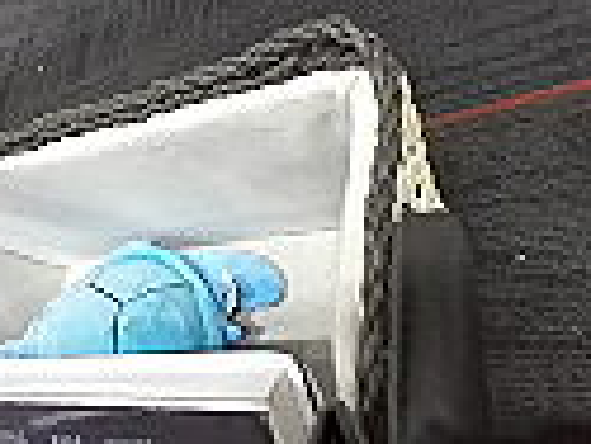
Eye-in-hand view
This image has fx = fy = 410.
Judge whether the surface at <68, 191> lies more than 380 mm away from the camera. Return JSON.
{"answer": false}
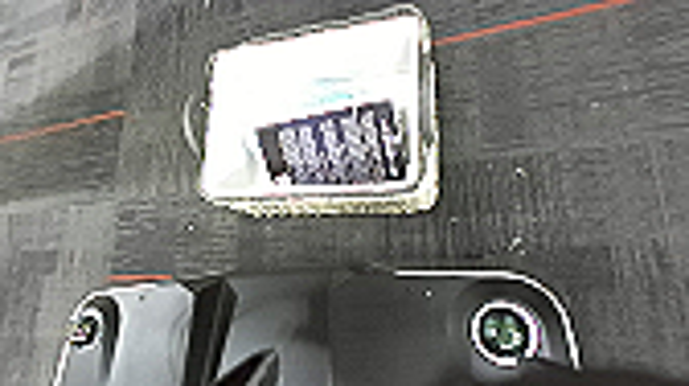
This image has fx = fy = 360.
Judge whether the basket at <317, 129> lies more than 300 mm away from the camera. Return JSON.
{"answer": true}
